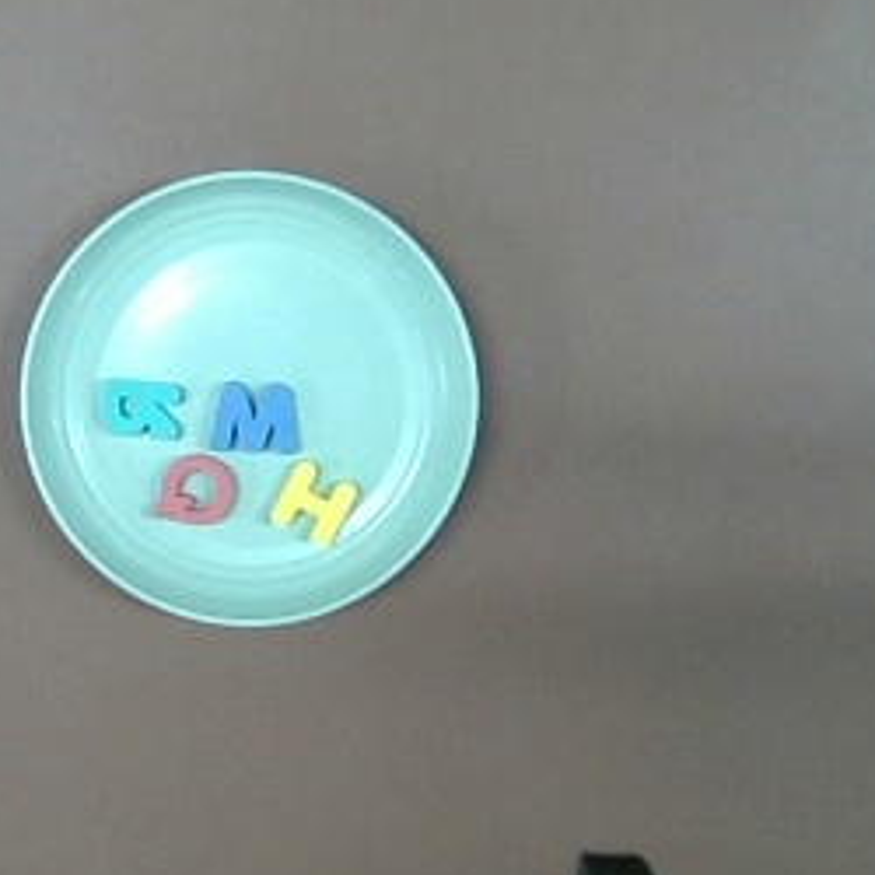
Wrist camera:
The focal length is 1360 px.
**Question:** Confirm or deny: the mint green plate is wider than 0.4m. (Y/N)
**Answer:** N.

